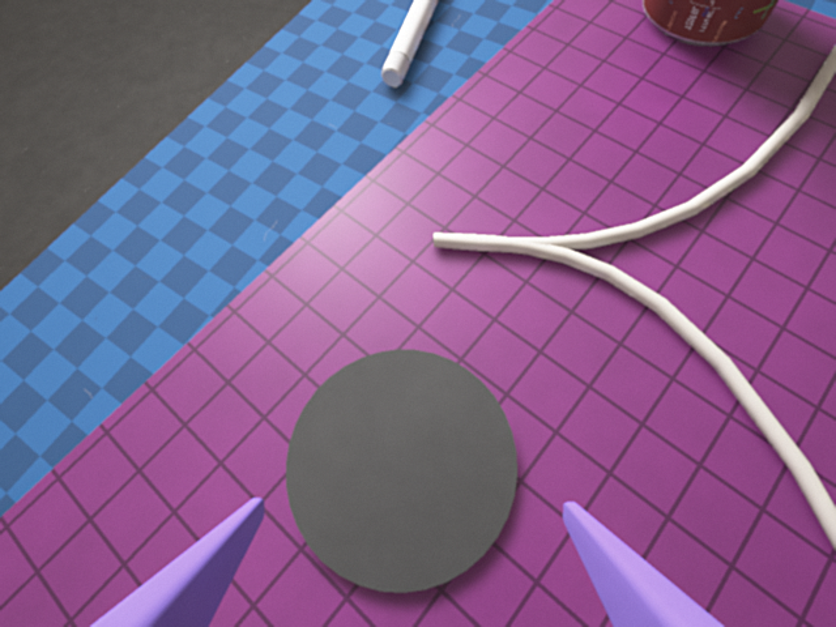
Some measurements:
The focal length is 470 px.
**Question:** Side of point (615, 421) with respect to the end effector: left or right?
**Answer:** Right.

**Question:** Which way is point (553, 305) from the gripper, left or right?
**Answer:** Right.

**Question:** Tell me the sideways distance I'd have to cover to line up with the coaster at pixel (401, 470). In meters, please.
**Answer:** Left 0.005 m.

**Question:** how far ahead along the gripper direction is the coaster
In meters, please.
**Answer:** 0.042 m.

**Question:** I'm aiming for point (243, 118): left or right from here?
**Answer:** Left.

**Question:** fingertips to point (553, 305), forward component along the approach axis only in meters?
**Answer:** 0.075 m.

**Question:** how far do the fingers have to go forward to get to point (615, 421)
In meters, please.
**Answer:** 0.050 m.

